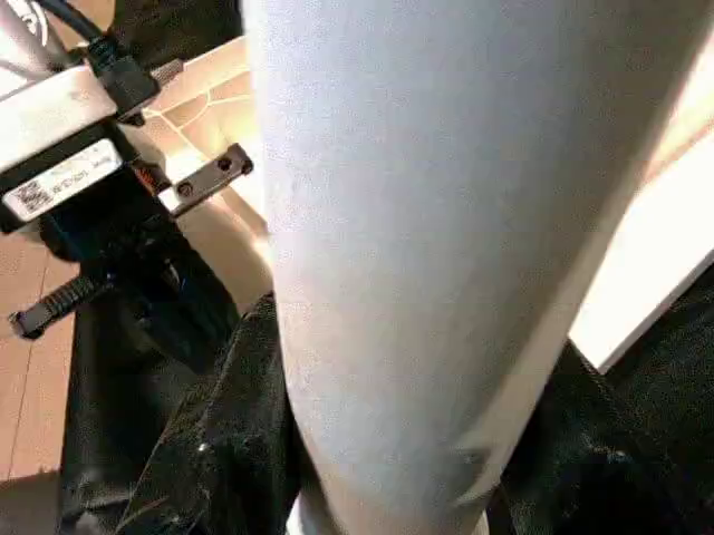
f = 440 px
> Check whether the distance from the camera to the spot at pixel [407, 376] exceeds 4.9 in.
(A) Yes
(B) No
B
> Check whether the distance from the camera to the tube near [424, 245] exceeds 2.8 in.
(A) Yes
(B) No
B
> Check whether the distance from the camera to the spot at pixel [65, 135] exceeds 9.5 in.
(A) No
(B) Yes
A
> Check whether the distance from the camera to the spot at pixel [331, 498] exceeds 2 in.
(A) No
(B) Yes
B
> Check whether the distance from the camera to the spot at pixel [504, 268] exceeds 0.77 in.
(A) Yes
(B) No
A
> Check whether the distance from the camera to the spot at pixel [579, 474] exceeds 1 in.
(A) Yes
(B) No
A
